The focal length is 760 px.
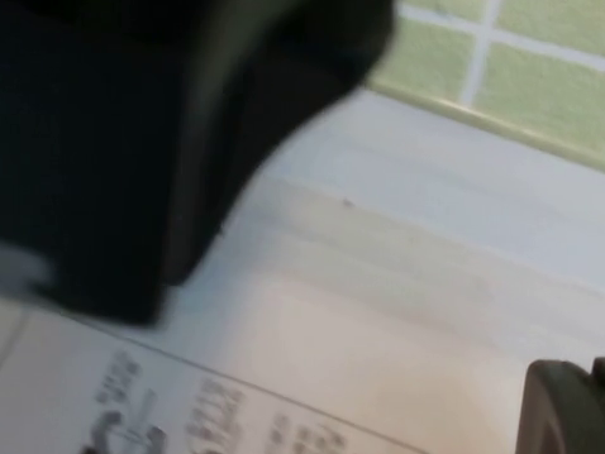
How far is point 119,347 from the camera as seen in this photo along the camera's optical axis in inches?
6.67

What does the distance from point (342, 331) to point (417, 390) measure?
0.068ft

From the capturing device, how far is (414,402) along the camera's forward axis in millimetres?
170

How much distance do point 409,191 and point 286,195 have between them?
29 mm

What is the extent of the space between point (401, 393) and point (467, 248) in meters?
0.037

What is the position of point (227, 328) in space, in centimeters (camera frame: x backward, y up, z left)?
(-17.2, -2.3, 1.7)

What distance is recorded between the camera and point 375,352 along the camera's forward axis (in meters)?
0.173

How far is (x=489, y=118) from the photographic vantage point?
190mm

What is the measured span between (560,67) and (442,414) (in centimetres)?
9.1

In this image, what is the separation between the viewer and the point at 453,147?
0.614ft

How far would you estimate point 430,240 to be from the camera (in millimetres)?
181

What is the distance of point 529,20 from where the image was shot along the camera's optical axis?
0.197 meters

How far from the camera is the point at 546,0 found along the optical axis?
198 mm

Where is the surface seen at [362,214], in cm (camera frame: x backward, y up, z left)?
(-18.2, 0.3, -1.4)

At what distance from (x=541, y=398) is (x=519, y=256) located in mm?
80

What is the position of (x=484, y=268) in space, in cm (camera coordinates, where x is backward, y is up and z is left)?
(-17.9, -1.0, -4.2)

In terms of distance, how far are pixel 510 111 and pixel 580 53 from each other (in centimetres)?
2.4

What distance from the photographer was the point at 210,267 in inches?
6.90
